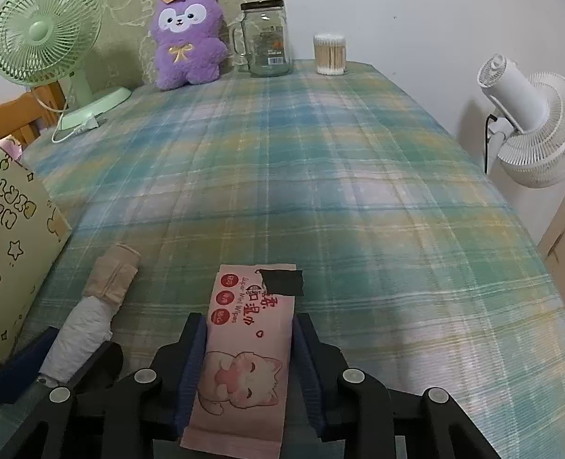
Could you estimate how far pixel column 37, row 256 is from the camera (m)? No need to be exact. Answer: 0.14 m.
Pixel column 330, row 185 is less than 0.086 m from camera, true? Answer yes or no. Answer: No.
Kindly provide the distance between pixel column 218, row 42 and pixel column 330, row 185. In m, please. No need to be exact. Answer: 0.41 m.
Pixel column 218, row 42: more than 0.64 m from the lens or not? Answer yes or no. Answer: No.
